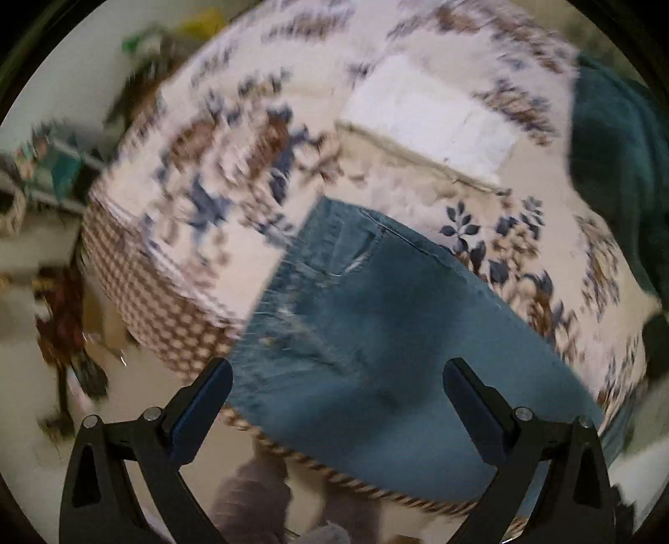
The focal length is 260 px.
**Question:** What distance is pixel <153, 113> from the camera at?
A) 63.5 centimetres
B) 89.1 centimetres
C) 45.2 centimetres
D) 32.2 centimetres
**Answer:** C

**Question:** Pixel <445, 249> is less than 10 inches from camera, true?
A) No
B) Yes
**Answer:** A

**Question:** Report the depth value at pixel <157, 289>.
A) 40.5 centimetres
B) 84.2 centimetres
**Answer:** A

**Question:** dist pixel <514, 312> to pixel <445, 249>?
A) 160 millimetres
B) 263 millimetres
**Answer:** A

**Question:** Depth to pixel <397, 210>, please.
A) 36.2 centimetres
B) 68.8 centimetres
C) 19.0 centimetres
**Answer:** A

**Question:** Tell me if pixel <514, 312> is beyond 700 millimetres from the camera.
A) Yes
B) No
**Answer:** B

